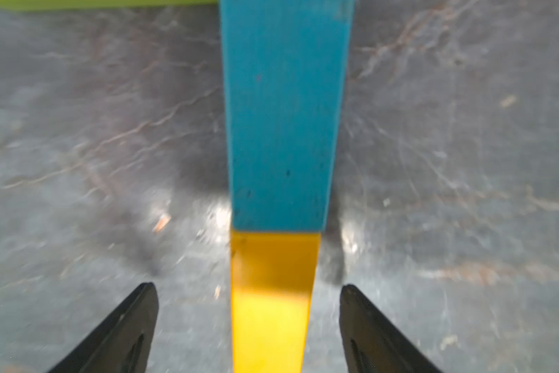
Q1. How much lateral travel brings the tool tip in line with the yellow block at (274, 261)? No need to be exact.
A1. 1 centimeter right

